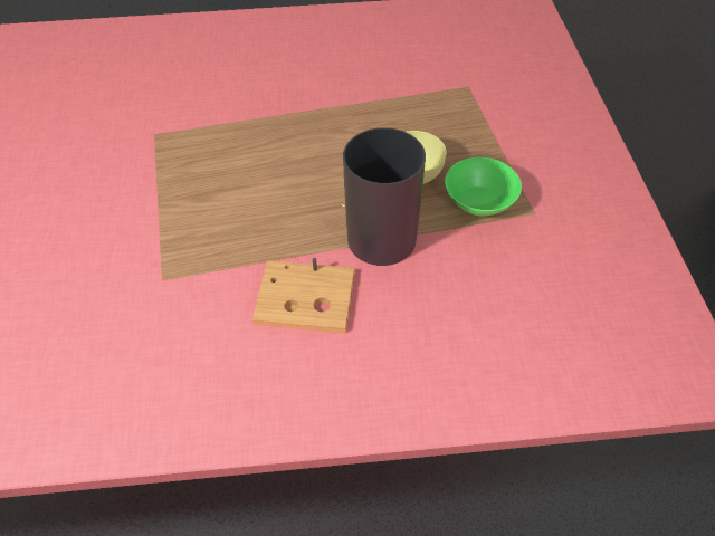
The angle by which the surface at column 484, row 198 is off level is 0 degrees.
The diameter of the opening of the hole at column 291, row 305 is 21 millimetres.
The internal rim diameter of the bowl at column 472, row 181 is 118 millimetres.
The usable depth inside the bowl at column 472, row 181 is 41 millimetres.
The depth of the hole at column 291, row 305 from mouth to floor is 12 millimetres.
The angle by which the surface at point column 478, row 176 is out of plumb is 40 degrees.
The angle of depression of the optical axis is 52 degrees.
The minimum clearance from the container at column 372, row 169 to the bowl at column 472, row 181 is 65 millimetres.
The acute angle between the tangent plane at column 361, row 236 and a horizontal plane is 89 degrees.
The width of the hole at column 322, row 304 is 26 millimetres.
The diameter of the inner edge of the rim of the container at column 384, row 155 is 110 millimetres.
